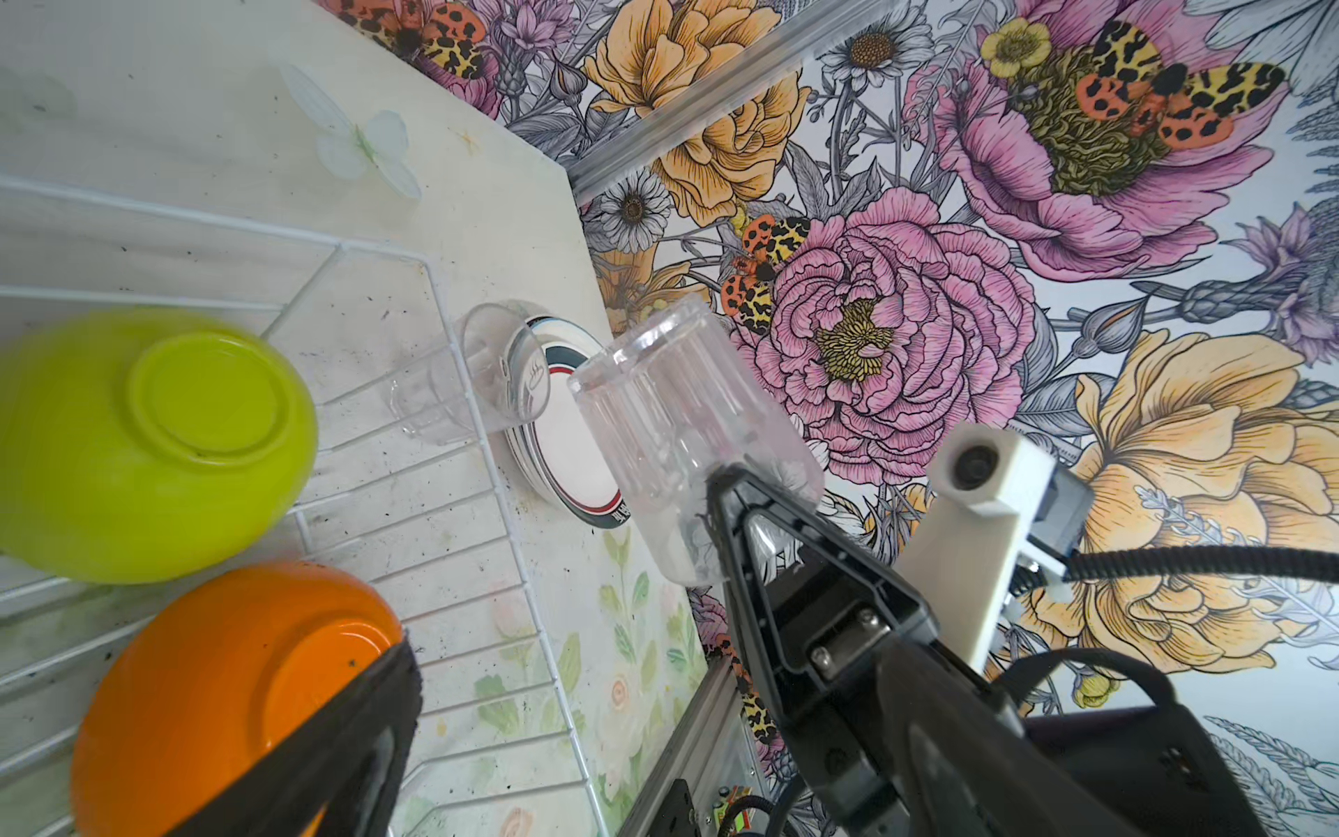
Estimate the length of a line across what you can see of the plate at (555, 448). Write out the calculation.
Physical span ≈ 18.6 cm
Edges: (542, 316), (574, 515)
Apparent span = √((574 − 542)² + (515 − 316)²) = 202 px
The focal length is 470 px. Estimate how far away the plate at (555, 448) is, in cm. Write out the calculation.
Depth = focal length × physical span ÷ apparent span = 470 × 18.6 ÷ 202 = 43.3 cm
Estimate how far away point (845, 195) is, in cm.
60.9
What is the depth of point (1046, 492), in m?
0.18
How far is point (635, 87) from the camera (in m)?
0.62
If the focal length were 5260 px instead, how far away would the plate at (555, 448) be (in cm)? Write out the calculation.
Depth = focal length × physical span ÷ apparent span = 5260 × 18.6 ÷ 202 = 484.3 cm
